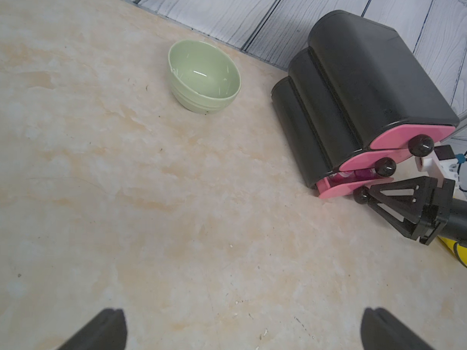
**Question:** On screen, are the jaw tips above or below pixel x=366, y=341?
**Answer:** Above.

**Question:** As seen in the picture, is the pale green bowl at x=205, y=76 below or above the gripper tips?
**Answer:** Above.

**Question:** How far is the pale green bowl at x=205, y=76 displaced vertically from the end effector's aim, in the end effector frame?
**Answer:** 1.0 inches up.

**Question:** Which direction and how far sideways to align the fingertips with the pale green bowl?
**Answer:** 1.8 inches to the left.

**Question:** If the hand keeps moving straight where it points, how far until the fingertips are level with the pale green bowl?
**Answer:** 14.5 inches.

